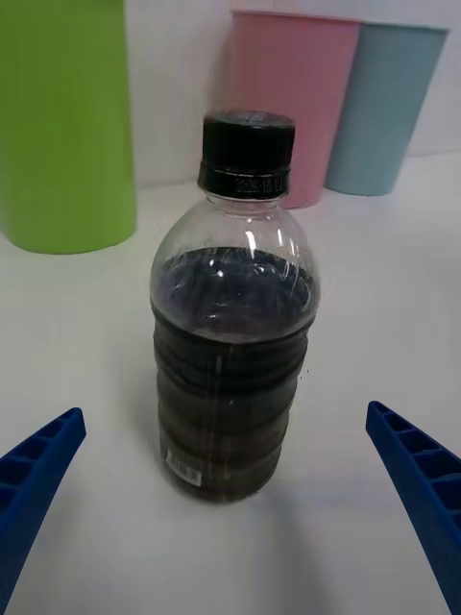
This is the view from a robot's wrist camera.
Query: Can you measure the bottle at pixel (233,317) to the spot at (386,205)?
Result: 52.6 cm.
Query: Tell me the distance between the camera and the spot at (286,252).
Result: 13.1 cm.
Query: Say how far the spot at (296,26) is from the spot at (223,588).
Result: 49.8 cm.
Query: What distance separates the bottle at pixel (233,317) from the camera?
Result: 12.8 cm.
Query: Range to the spot at (296,26)?
Result: 40.4 cm.
Query: Quick one: depth of the spot at (299,190)?
Result: 51.9 cm.
Query: Let me check the distance from the spot at (299,190) to the spot at (286,252).
Result: 42.1 cm.
Query: depth check: the spot at (415,564) beyond the spot at (386,205)? (Y/N)
Result: N.
